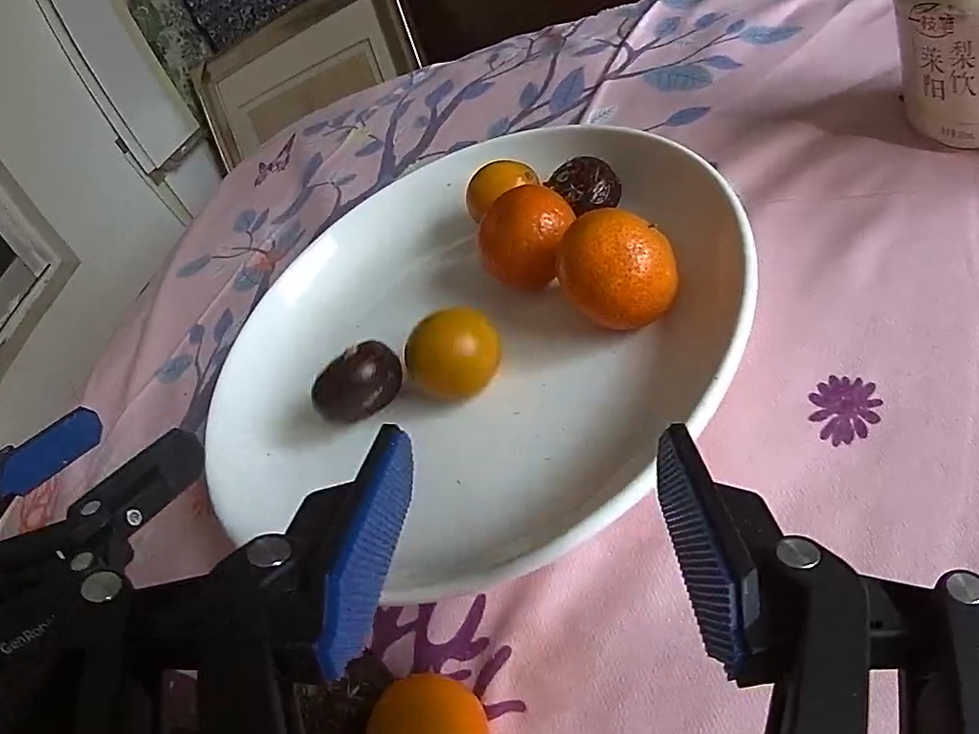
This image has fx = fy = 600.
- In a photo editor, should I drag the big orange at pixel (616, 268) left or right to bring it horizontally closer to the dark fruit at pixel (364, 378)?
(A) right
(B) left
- B
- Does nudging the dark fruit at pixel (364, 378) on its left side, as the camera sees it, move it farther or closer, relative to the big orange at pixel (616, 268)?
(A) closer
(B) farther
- A
